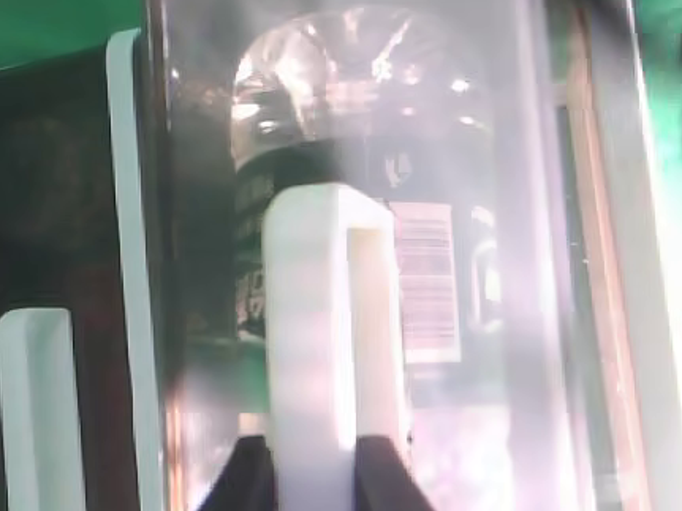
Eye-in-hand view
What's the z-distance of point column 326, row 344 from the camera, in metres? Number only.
0.104

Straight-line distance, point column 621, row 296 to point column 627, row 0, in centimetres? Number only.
9.7

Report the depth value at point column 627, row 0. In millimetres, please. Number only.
259

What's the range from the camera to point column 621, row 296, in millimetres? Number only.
253

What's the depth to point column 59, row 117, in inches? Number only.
12.9

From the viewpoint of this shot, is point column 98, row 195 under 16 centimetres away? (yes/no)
no

